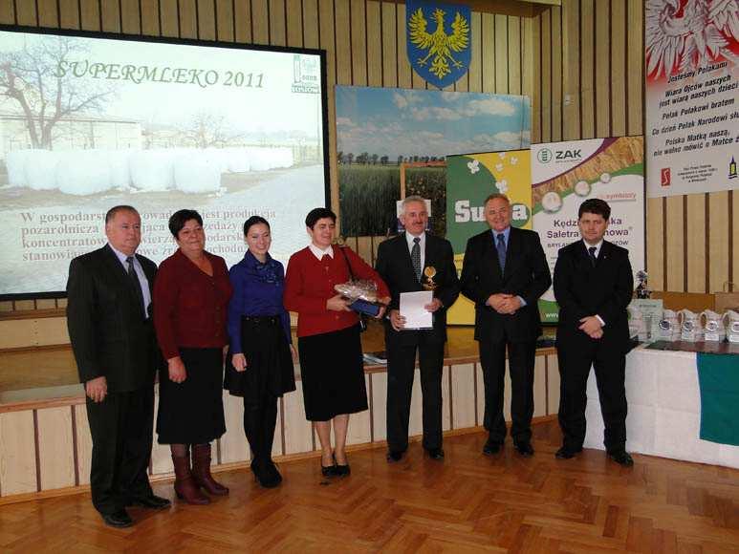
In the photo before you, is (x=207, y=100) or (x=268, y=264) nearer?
(x=268, y=264)

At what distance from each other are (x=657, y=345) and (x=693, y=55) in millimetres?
3244

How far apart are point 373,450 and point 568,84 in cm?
552

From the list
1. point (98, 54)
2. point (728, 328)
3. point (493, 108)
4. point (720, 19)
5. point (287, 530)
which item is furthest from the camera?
point (493, 108)

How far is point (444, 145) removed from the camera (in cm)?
845

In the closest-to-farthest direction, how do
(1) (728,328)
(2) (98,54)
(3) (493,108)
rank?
(1) (728,328) < (2) (98,54) < (3) (493,108)

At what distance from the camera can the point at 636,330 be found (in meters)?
4.14

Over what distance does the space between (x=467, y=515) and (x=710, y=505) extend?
1189 millimetres

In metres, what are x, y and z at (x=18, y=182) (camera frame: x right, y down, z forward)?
(-3.67, -0.99, 6.55)

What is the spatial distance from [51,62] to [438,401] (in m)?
5.53

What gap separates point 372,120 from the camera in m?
8.04

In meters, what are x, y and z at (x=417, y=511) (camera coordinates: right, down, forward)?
(0.23, 1.15, 3.07)

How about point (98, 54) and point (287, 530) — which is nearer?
point (287, 530)

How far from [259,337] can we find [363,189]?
4.96 m

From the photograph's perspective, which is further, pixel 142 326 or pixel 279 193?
pixel 279 193

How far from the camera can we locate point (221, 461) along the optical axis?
12.6 feet

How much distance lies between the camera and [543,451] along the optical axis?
155 inches

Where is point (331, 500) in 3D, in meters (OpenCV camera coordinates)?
(-0.20, 1.16, 3.25)

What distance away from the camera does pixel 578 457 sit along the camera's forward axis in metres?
3.81

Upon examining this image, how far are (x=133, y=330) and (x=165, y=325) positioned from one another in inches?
6.0

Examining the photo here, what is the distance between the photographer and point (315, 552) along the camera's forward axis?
2668 mm

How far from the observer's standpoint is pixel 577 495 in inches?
126

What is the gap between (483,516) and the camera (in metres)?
2.98
